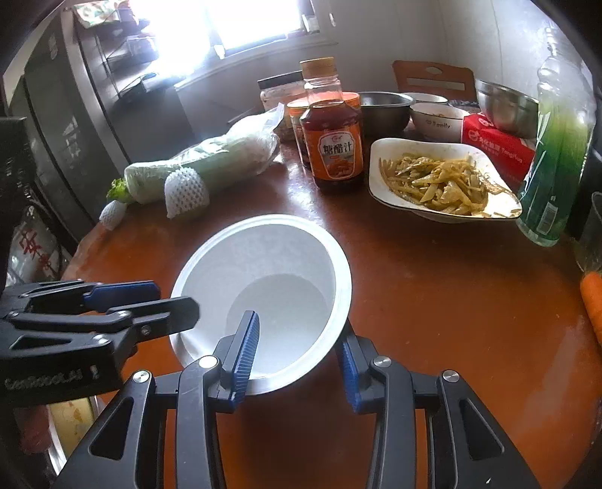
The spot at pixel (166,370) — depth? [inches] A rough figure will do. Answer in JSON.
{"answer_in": 6}

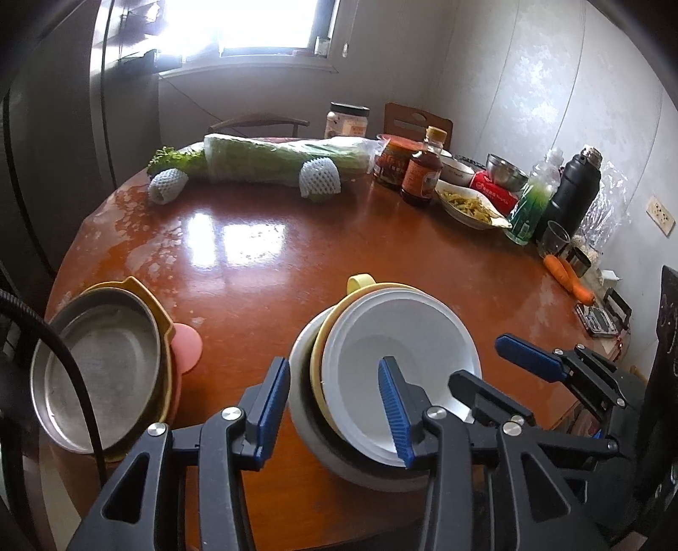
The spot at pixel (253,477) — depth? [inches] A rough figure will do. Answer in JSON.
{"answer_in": 5}

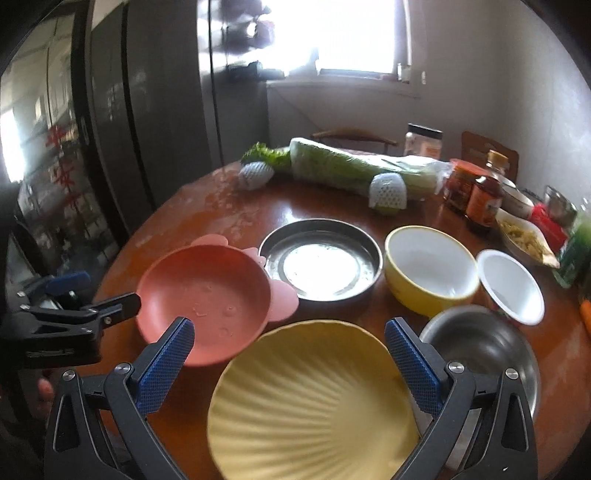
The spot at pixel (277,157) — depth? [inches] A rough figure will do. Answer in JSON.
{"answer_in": 17}

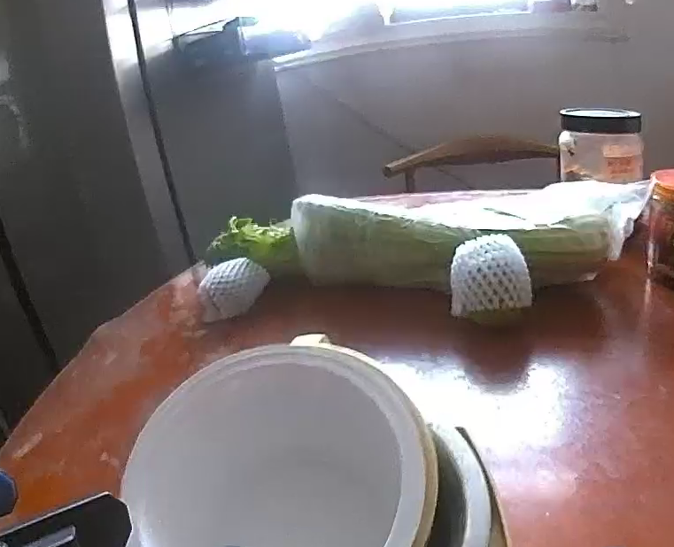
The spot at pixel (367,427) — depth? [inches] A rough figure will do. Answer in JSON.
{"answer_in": 7}

